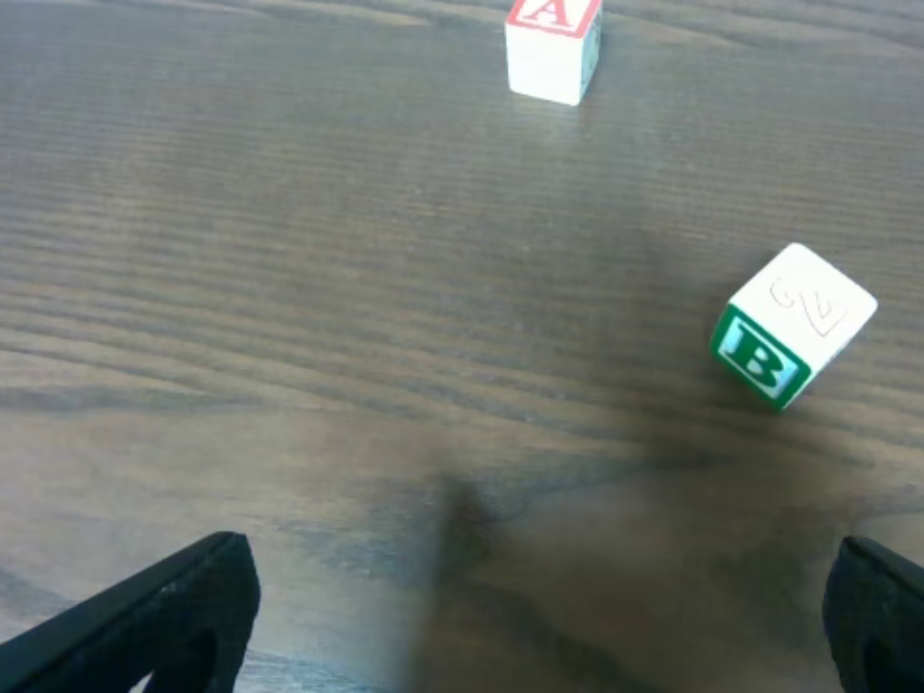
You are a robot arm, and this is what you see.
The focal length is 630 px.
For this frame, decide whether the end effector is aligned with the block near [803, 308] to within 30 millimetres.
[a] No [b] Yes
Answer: [a] No
